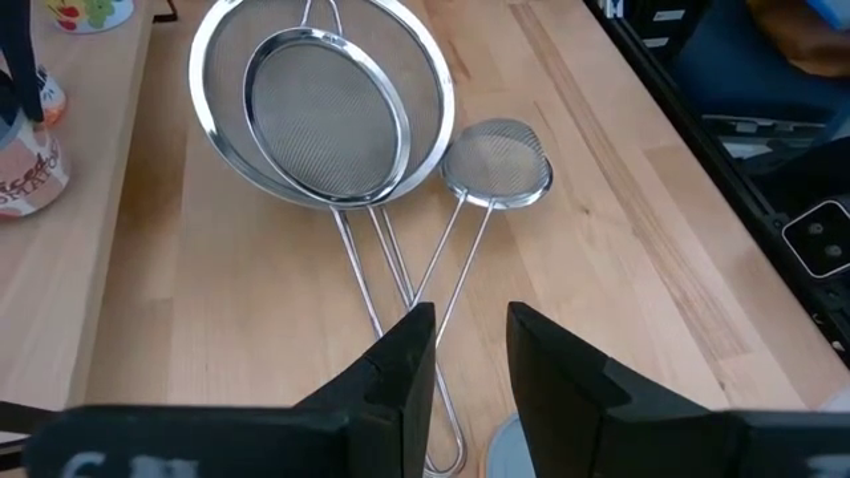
How far does the glossy paper-labelled can at pixel 33,165 sit to either side of the jaws? (in inches) Answer in a sentence. -> The horizontal offset in the image from the tool tip to the glossy paper-labelled can at pixel 33,165 is 9.0 inches to the left.
The glossy paper-labelled can at pixel 33,165 - up or down from the gripper's centerline in the wrist image? Answer in a sentence. -> For pointing at the glossy paper-labelled can at pixel 33,165, the required shift in the wrist image is up.
Would moving the gripper 2 inches in its pointing direction leave it still before the glossy paper-labelled can at pixel 33,165? -> Yep
